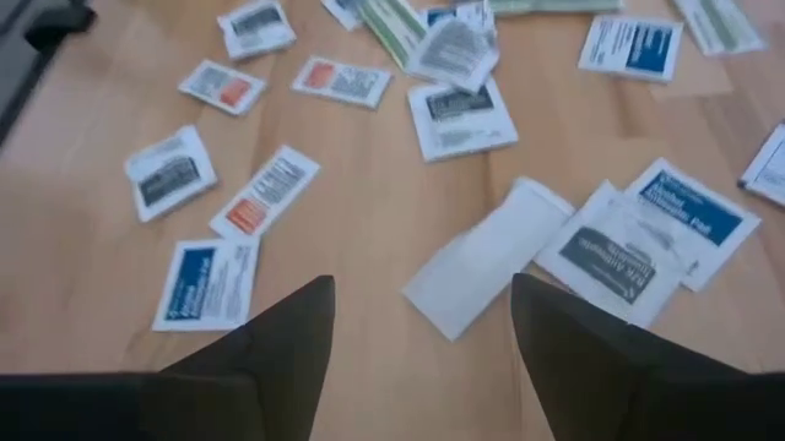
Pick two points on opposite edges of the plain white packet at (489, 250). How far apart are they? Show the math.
Real size ≈ 8.9 cm
Edges: (426, 317), (549, 188)
Size in the image = √((549 - 426)² + (317 - 188)²) = 178 px
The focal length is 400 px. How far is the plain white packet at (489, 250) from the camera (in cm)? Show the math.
Distance = focal length · real size / size in the image = 400 · 8.9 / 178 = 20.0 cm
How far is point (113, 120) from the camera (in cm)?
27.5
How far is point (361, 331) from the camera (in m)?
0.181
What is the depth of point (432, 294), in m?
0.183
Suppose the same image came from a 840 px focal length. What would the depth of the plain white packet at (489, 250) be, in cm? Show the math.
Distance = focal length · real size / size in the image = 840 · 8.9 / 178 = 42.0 cm
